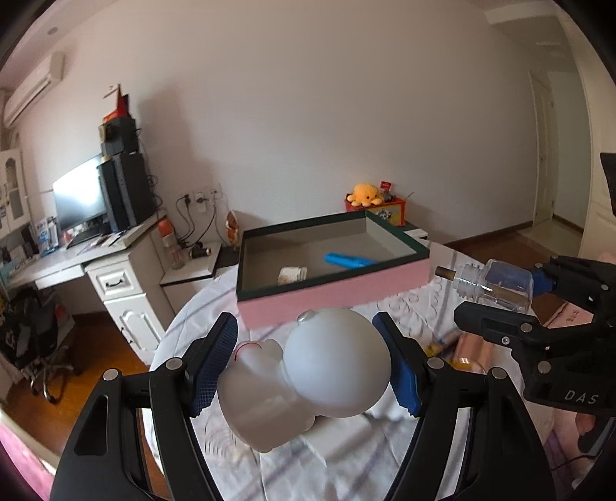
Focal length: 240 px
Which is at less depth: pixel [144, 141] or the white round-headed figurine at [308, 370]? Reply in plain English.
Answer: Of the white round-headed figurine at [308, 370] and pixel [144, 141], the one nearer the lens is the white round-headed figurine at [308, 370].
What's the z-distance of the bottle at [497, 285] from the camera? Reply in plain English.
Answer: The bottle at [497, 285] sits 10.5 centimeters from the camera.
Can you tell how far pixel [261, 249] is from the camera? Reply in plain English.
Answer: Relative to the camera, pixel [261, 249] sits at a depth of 49.9 centimeters.
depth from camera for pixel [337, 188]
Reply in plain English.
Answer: From the viewpoint of this photo, pixel [337, 188] is 141.1 centimeters away.
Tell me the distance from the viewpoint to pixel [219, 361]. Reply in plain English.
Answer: The distance from the camera to pixel [219, 361] is 8.5 centimeters.
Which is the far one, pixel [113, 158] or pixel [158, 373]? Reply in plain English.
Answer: Comparing pixel [113, 158] with pixel [158, 373], the object at greater depth is pixel [113, 158].
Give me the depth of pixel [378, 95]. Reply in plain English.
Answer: The distance from the camera to pixel [378, 95] is 121.9 centimeters.
